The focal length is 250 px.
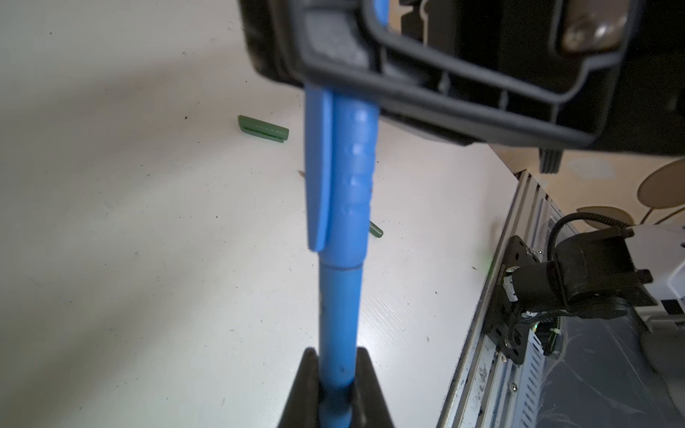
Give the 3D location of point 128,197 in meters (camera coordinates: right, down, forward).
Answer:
(-0.186, -0.014, 0.216)

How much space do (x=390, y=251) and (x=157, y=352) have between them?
0.826 ft

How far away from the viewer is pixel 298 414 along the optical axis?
62 millimetres

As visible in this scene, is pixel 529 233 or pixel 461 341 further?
pixel 529 233

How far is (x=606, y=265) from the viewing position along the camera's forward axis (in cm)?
28.8

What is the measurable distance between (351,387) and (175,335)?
19.0 cm

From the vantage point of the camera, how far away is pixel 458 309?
34.4 cm

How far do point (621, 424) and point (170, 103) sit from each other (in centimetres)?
76.6

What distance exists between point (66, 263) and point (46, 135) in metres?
0.107

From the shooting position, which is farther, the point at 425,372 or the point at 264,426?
the point at 425,372

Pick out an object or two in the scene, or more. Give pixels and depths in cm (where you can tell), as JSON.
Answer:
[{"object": "green pen cap", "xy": [264, 128], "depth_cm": 29.4}, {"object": "blue pen cap", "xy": [351, 168]}]

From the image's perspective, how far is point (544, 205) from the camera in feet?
1.868

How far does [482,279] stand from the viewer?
0.389m

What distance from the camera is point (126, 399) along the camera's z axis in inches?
6.78

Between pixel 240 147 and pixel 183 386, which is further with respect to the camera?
pixel 240 147

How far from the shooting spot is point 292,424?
0.060 metres

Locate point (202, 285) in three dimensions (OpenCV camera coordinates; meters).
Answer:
(-0.123, 0.058, 0.218)

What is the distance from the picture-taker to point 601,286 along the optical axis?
0.938 feet
